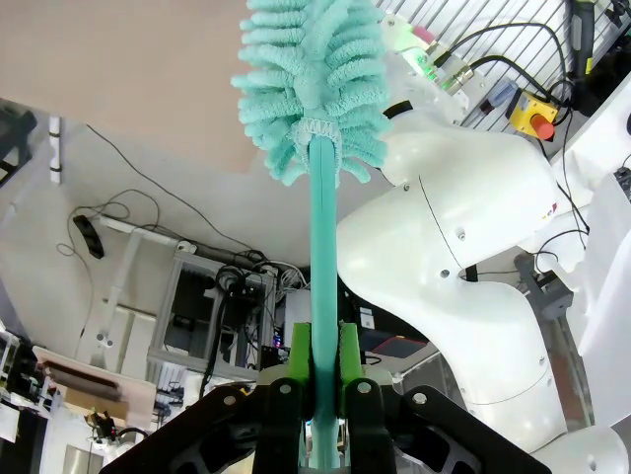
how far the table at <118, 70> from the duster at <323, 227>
466 millimetres
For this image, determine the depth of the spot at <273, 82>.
About 131 millimetres from the camera.
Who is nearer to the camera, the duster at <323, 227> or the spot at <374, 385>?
Pretty sure it's the spot at <374, 385>.
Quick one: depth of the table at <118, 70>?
409 millimetres, roughly.
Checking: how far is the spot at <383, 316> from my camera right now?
It's 1872 millimetres away.
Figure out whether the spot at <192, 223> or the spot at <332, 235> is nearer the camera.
The spot at <332, 235> sits closer.
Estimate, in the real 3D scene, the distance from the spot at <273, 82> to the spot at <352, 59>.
The distance is about 33 millimetres.
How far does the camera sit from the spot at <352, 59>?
Depth: 131 millimetres.
